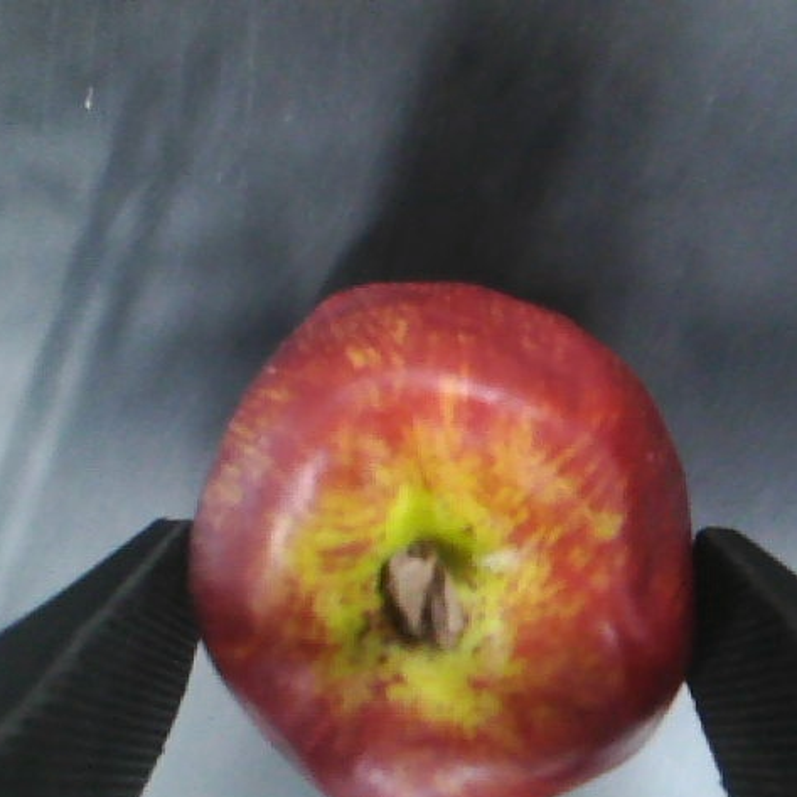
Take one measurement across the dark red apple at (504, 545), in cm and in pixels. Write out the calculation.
True span ≈ 6.1 cm
Edges: (192, 545), (690, 545)
Apparent span = 690 − 192 = 498 px
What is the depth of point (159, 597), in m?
0.10
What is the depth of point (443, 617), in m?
0.09
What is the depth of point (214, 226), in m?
0.16
